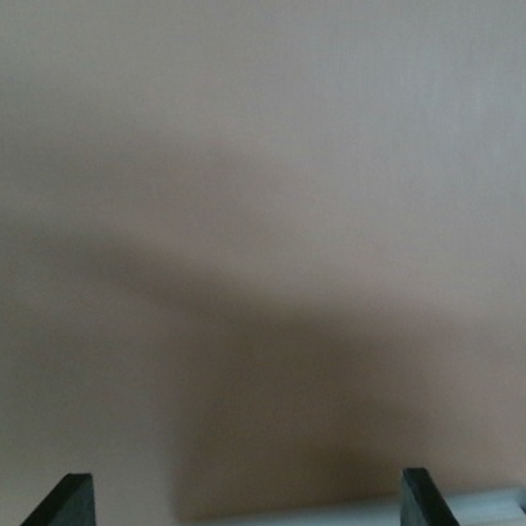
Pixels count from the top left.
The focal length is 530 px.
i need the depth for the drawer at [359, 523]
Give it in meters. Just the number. 0.386
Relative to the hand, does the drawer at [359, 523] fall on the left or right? right
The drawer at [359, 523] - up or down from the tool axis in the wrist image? down
